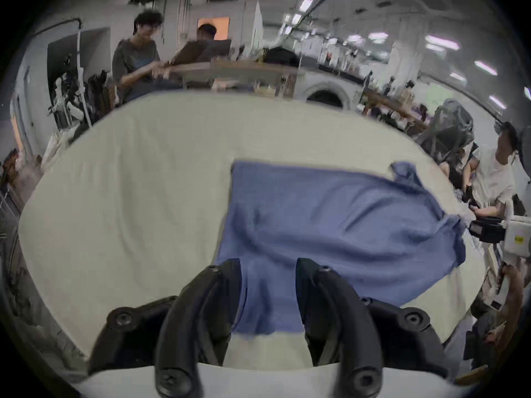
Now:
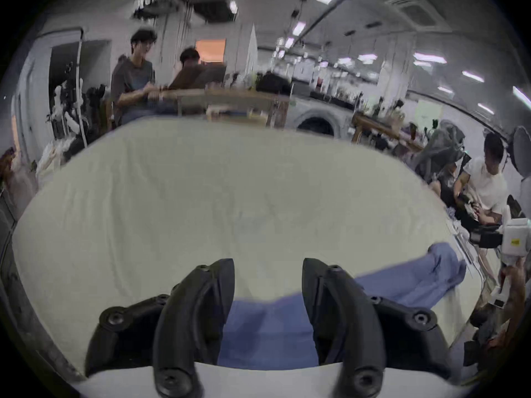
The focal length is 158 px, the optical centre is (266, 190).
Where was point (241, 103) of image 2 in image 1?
[248, 76]
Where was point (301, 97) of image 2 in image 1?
[310, 69]
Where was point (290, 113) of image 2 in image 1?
[299, 85]
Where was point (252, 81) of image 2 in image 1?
[258, 55]
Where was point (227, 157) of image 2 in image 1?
[235, 124]
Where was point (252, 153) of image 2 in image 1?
[260, 120]
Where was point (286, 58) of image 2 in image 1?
[293, 34]
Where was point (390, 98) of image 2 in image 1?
[401, 79]
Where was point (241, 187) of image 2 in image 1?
[250, 150]
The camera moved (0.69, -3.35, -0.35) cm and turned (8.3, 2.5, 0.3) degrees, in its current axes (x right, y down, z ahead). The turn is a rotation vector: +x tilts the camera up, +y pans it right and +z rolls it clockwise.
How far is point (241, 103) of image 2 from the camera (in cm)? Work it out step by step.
Same point in image 1: (248, 76)
Lens distortion: too large to triangulate
Depth by eye ≈ 104.6 cm
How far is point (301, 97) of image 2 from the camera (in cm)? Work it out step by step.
Same point in image 1: (310, 69)
Lens distortion: too large to triangulate
Depth by eye ≈ 105.3 cm
